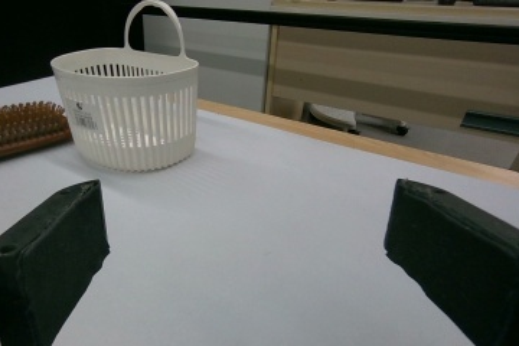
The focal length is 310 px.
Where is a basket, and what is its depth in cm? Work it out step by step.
Location: (126, 120)
Edge pixels: (66, 110), (197, 71)
Size in the image = √((197 - 66)² + (110 - 71)²) = 137 px
Real size ≈ 13.6 cm
Distance from the camera = focal length · real size / size in the image = 310 · 13.6 / 137 = 30.8 cm
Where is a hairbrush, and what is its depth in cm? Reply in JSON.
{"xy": [6, 130], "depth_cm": 35.8}
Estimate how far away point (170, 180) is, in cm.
31.4
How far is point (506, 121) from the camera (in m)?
1.116
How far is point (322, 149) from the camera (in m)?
0.384
